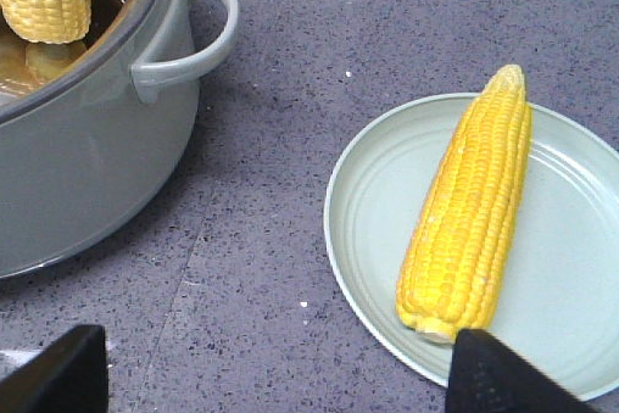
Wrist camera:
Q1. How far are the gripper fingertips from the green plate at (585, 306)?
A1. roughly 280 mm

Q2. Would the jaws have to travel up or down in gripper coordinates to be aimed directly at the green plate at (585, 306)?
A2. down

